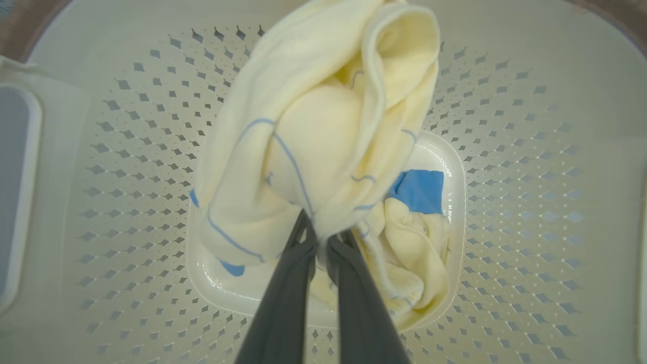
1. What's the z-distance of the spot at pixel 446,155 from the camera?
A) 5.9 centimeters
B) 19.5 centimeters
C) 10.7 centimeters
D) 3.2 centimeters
B) 19.5 centimeters
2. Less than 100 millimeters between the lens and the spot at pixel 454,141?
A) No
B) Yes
A) No
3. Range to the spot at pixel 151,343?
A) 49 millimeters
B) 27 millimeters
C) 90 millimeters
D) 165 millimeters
D) 165 millimeters
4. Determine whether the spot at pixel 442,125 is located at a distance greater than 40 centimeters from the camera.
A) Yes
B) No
B) No
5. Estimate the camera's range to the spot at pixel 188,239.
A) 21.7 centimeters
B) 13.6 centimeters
A) 21.7 centimeters
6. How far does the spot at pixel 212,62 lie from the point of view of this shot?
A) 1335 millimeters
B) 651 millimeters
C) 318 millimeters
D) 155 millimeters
D) 155 millimeters
